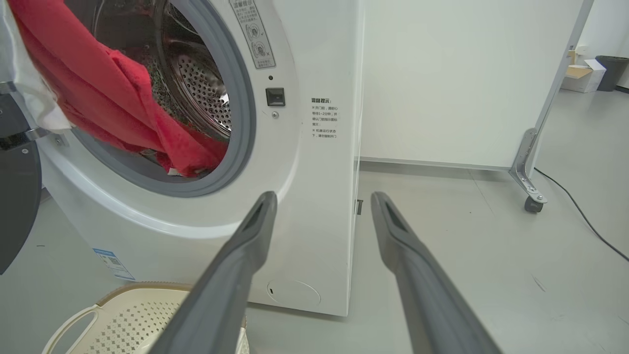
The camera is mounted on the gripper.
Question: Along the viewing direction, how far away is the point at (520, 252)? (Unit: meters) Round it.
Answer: approximately 0.62 m

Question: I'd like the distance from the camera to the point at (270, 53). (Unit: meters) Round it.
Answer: approximately 0.24 m

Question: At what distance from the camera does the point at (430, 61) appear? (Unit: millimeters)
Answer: approximately 699 mm

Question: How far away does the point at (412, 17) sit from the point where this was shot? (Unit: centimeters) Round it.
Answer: approximately 64 cm

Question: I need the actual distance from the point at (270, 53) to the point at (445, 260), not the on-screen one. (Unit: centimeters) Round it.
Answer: approximately 62 cm

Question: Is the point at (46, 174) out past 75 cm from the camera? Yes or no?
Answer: no

